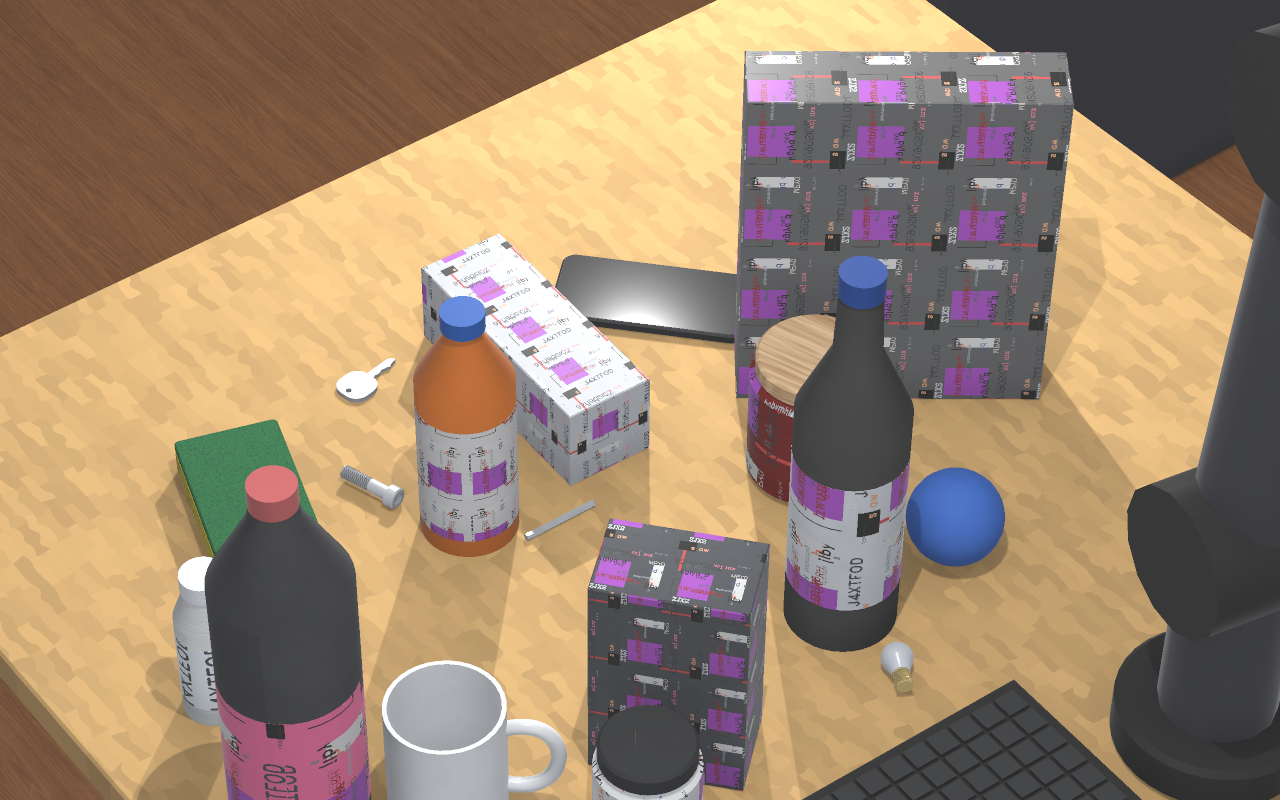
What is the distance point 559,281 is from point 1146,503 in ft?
1.939

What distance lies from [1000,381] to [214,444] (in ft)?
1.815

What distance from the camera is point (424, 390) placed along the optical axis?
229.3 centimetres

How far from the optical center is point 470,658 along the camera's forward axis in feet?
7.581

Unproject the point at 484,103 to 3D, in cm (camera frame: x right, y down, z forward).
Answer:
(-17.9, -34.2, 404.4)

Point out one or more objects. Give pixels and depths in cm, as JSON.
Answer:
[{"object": "phone", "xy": [651, 297], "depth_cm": 255.7}, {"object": "box", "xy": [681, 637], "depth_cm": 214.3}]

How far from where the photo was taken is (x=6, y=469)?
243.5cm

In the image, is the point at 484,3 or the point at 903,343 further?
the point at 484,3

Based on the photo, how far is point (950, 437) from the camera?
8.089 feet

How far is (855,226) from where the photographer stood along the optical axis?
2.382m

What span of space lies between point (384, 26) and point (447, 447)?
190.7 centimetres

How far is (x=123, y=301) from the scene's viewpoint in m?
2.562

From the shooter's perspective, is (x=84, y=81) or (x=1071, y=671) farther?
(x=84, y=81)

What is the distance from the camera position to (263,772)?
82.53 inches

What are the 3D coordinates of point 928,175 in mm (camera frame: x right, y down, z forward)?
(193, -150, 2351)

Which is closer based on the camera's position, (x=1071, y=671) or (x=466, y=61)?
(x=1071, y=671)

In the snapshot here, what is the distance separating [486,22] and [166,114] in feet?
1.319

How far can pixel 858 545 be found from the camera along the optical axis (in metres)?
2.248
